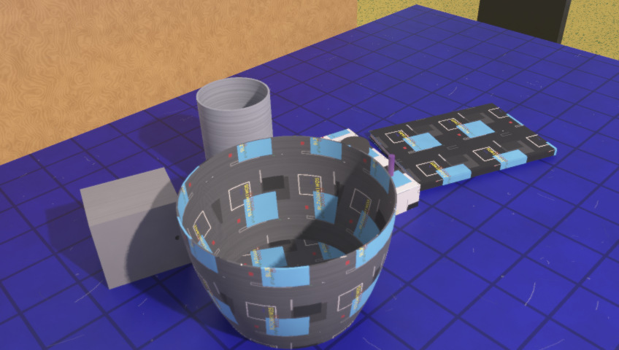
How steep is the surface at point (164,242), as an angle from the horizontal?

90 deg.

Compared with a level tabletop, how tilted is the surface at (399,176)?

0 deg.

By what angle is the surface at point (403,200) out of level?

90 deg.

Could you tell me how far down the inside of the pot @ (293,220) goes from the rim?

4 in.

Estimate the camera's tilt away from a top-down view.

55 deg.

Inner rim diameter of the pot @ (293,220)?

7 in.

